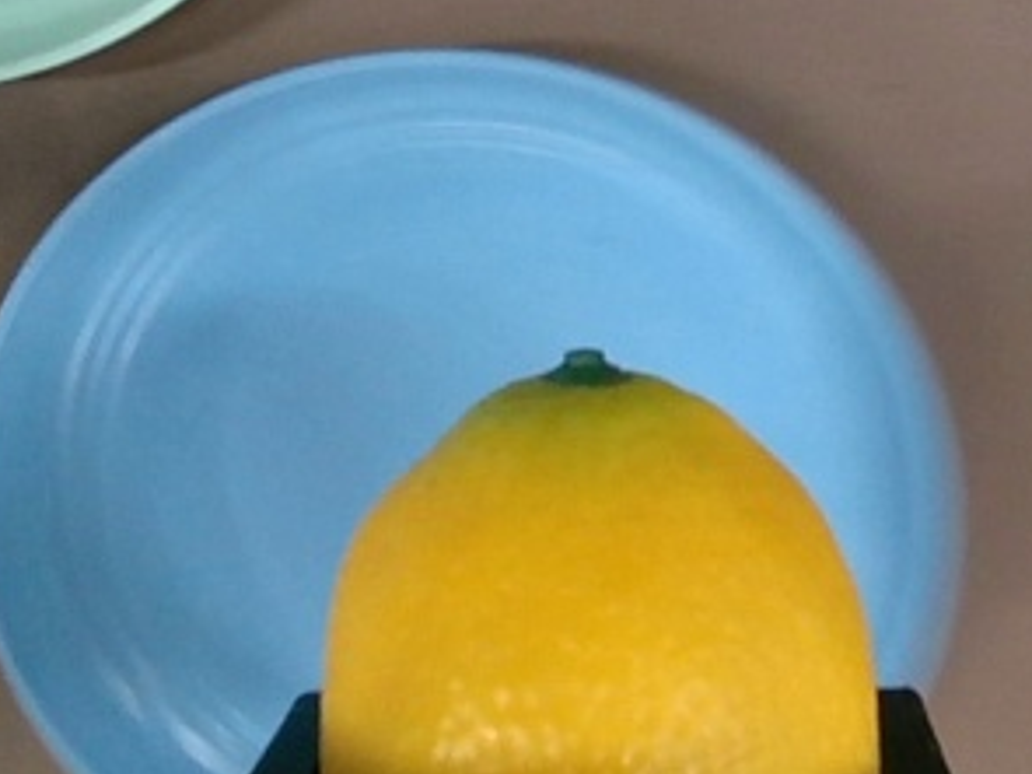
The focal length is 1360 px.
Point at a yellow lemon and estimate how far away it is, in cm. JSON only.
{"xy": [592, 702], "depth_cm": 12.0}
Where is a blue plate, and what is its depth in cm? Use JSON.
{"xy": [232, 425], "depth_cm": 28.0}
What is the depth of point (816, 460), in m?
0.282
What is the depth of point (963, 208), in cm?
27.8
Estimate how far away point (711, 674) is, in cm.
12.3
